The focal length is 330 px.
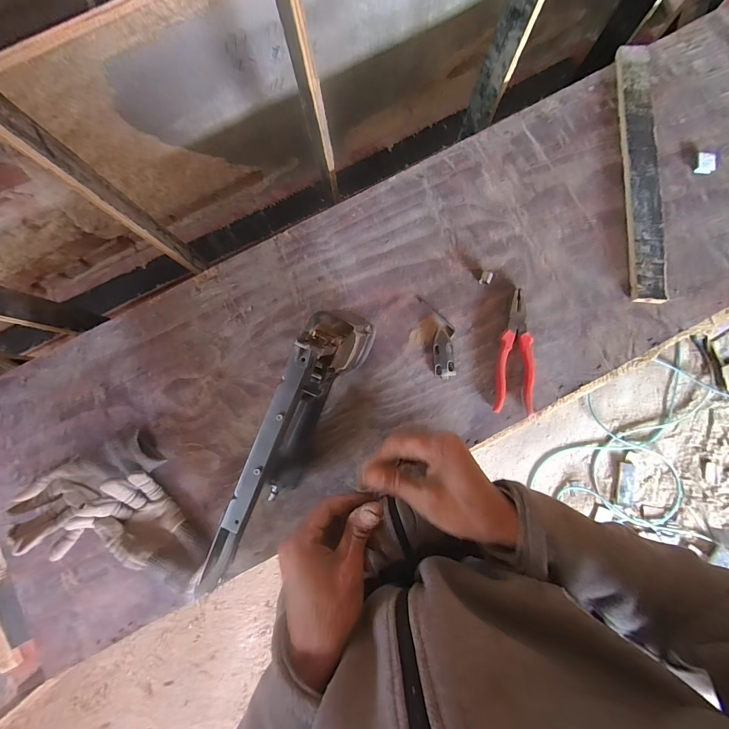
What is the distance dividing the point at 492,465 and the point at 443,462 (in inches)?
48.96

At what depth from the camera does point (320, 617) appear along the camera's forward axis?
0.251m

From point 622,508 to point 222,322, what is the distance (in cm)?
162.2

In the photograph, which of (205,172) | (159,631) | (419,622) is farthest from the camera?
(159,631)

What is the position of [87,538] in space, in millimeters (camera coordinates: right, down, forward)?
(-415, 261, 494)

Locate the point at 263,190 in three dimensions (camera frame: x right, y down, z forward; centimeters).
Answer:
(-25.2, -43.4, 82.2)

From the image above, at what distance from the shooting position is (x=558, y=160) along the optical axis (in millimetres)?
541

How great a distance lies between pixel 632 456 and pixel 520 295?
1.304 metres

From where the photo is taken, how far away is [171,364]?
0.522 meters

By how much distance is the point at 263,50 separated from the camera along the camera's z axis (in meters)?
0.551

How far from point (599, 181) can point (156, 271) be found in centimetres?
91.0

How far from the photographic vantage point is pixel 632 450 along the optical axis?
1.360 metres

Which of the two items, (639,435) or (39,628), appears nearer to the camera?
(39,628)

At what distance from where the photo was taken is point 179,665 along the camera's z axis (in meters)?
1.243

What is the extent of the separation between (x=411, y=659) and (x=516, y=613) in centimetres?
9.3

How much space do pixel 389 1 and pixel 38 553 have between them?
107.1 cm

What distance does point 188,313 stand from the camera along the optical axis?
0.531 meters

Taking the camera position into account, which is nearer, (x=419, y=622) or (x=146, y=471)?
(x=419, y=622)

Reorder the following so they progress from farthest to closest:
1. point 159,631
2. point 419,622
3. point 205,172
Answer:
point 159,631 → point 205,172 → point 419,622

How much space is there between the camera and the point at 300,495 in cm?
49.3

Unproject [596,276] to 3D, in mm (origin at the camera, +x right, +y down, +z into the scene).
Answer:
(365, -138, 518)

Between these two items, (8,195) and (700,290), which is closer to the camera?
(700,290)

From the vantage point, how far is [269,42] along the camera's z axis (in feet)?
1.788
